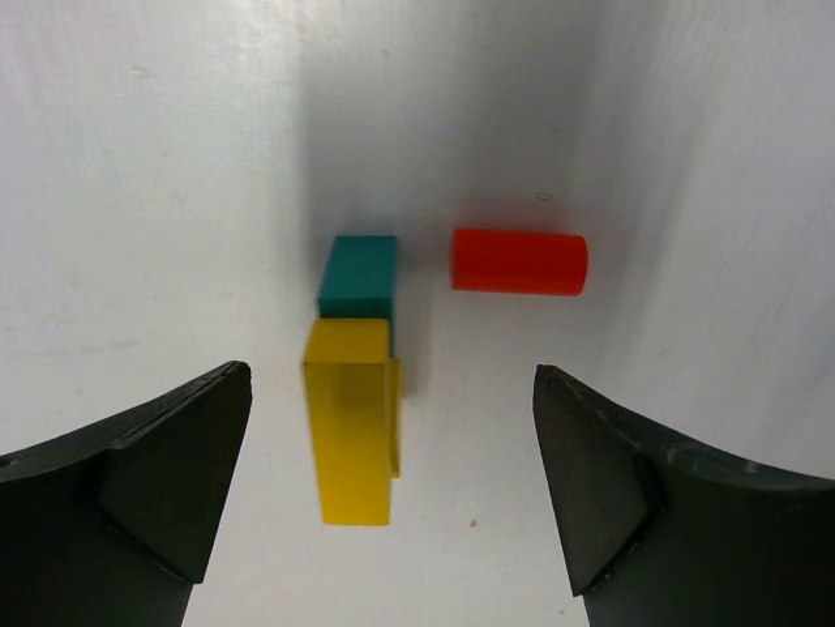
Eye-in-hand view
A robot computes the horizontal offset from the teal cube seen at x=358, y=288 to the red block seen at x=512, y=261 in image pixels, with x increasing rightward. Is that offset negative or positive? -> positive
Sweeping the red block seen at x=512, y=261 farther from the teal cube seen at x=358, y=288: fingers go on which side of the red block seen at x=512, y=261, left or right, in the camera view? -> left
